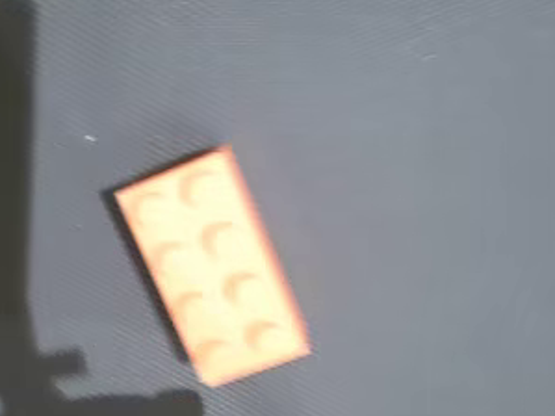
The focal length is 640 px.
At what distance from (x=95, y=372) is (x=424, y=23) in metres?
0.077

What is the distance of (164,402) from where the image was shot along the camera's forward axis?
107mm

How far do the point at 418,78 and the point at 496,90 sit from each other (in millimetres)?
12

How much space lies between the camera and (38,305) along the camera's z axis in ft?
0.341

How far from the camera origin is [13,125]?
10.1 centimetres

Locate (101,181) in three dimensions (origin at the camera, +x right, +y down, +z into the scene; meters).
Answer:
(-0.029, -0.005, 0.103)

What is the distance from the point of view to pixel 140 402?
0.107 metres

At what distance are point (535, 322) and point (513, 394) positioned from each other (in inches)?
0.50

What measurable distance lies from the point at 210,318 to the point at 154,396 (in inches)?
0.84

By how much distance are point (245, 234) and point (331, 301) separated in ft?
0.068

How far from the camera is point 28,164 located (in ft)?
0.334

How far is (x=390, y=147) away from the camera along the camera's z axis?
0.348ft

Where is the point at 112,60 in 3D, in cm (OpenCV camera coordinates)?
(-2.6, -2.3, 10.2)

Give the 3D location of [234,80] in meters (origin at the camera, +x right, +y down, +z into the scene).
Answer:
(-0.007, -0.020, 0.103)

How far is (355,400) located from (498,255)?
3.3cm

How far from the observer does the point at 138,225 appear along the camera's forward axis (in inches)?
3.74

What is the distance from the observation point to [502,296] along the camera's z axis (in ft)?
0.360

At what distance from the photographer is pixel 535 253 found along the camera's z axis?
10.9cm
